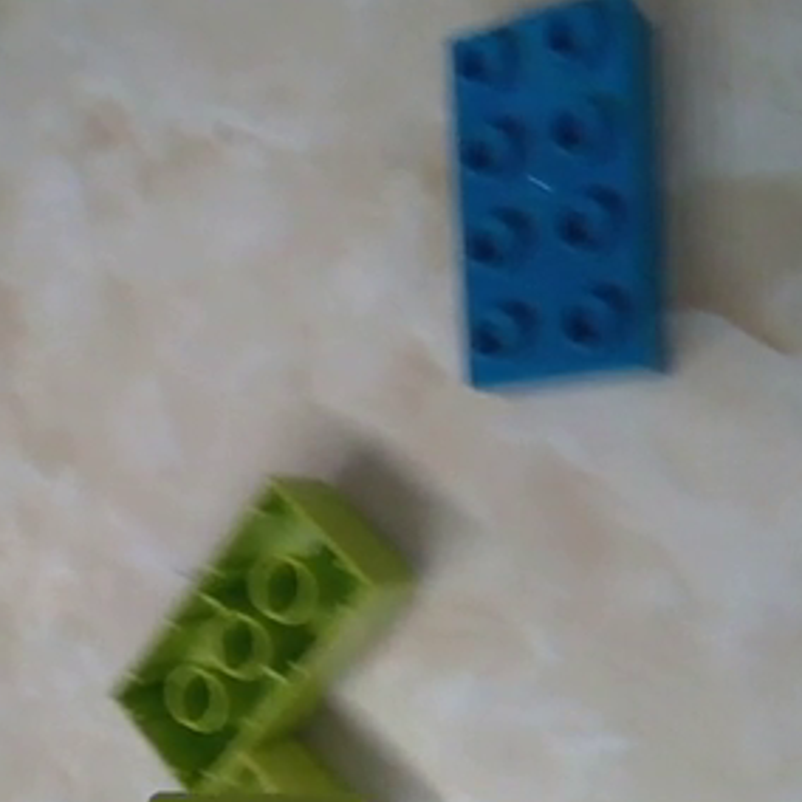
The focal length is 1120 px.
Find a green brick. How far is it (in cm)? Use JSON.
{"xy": [300, 585], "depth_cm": 22.3}
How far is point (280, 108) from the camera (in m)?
0.242
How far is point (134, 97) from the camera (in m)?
0.265
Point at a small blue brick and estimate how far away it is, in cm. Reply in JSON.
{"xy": [560, 187], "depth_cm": 18.7}
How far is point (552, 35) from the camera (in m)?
0.187
